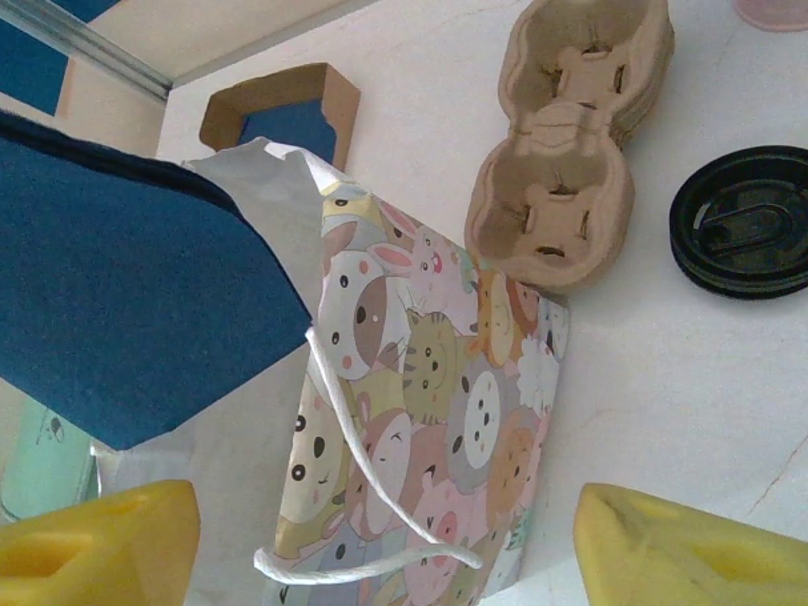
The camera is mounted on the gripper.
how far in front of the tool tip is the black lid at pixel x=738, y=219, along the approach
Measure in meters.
0.249 meters.

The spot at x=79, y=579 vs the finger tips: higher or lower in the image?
Lower.

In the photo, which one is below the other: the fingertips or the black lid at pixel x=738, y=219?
The fingertips.

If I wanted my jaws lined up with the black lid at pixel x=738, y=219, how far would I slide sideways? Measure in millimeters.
219 millimeters to the right.

